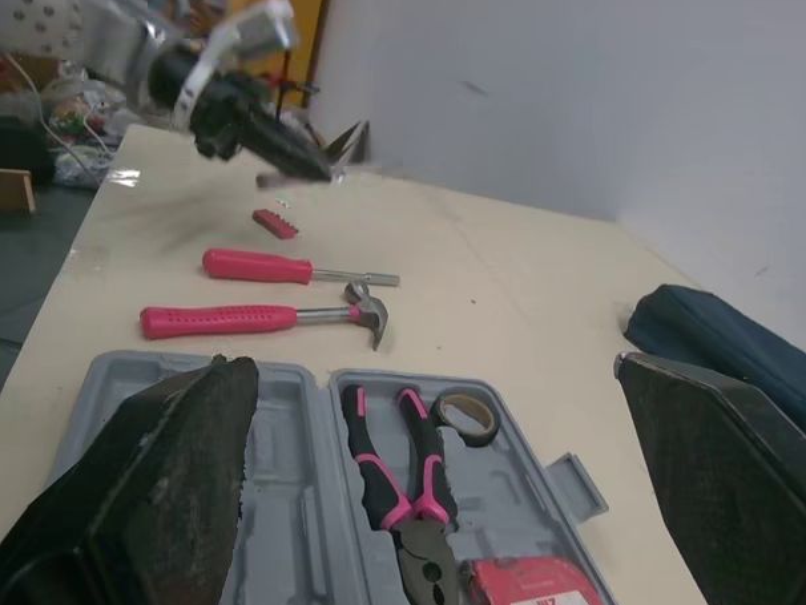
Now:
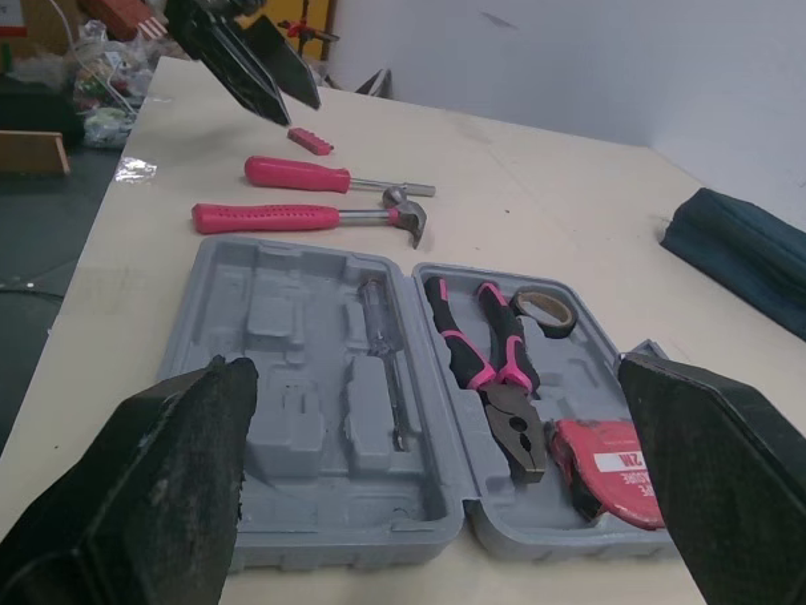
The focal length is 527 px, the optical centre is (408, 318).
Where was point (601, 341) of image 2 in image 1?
[523, 450]
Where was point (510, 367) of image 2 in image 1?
[426, 499]
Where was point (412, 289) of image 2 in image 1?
[327, 404]
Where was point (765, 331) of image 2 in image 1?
hidden
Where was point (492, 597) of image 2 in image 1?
out of view
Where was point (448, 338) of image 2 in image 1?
[363, 464]
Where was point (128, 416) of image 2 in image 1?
on the gripper
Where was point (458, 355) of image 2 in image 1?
[371, 486]
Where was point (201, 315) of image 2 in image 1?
hidden
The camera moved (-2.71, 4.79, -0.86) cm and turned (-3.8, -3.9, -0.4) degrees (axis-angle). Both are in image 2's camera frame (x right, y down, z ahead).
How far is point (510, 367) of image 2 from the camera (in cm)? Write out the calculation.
Match in image 1: (426, 499)
Lens distortion: small
Corrected for the turn = (426, 499) rotated by (3.8, 3.9, 0.4) degrees = (460, 462)
Parallax in y = 462 − 367 = 95 px
Pixels from centre = 462 − 318 = 144 px
Depth = (focal length × move down − pixels from centre × move ahead) / parallax = (527 × 4.79 − 144 × (-0.86)) / 95 = (2524.33 − (-123.84)) / 95 = 2648.17 / 95 = 27.9 cm
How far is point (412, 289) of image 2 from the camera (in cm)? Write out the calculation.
Match in image 1: (327, 404)
Lens distortion: small
Corrected for the turn = (327, 404) rotated by (3.8, 3.9, 0.4) degrees = (363, 367)
Parallax in y = 367 − 289 = 78 px
Pixels from centre = 367 − 318 = 49 px
Depth = (focal length × move down − pixels from centre × move ahead) / parallax = (527 × 4.79 − 49 × (-0.86)) / 78 = (2524.33 − (-42.14)) / 78 = 2566.47 / 78 = 32.9 cm
